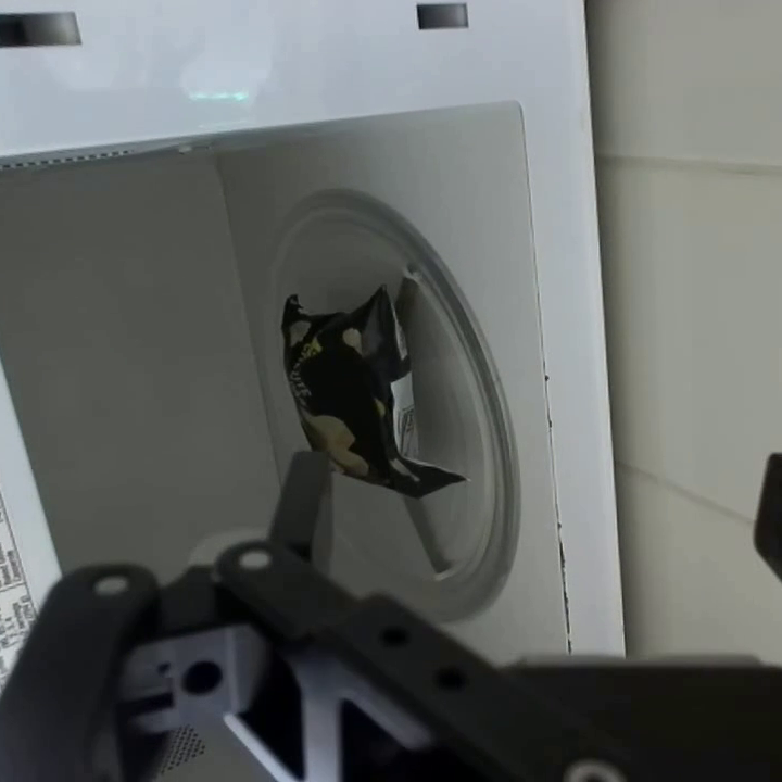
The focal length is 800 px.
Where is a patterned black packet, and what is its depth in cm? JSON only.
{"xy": [343, 391], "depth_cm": 43.9}
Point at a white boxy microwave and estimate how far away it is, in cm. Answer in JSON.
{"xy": [566, 272], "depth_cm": 36.5}
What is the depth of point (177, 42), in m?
0.255
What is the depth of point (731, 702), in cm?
8.9
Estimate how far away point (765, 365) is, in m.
0.339
